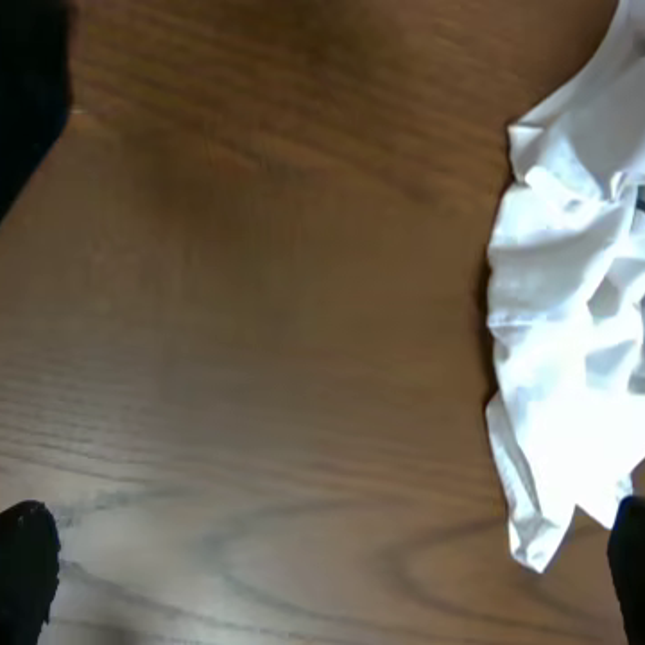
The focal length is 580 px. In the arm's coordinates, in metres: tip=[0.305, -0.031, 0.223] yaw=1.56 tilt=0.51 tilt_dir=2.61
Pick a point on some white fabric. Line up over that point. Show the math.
White fabric: at (597, 404)
Spot straight below the gripper: (206, 377)
Error right in the picture ≈ 0.224 m
Error up in the picture ≈ -0.017 m
Picture right, in the arm's axes = (cos(yaw), sin(yaw)) = (cos(1.56), sin(1.56)) = (0.011, 1.000)
Picture up, in the arm's axes = (-sin(yaw), cos(yaw)) = (-1.000, 0.011)
Move = error right * picture right + error up * picture up = 0.224 * (0.011, 1.000) + (-0.017) * (-1.000, 0.011) = (0.019, 0.224) m
Target = tip + move = (0.305, -0.031) + (0.019, 0.224) = (0.324, 0.193) m
Distance to move = sqrt(0.019^2 + 0.224^2) = 0.225 m
Lined up already (within 0.02 m)? 0.225 >= 0.02, so no
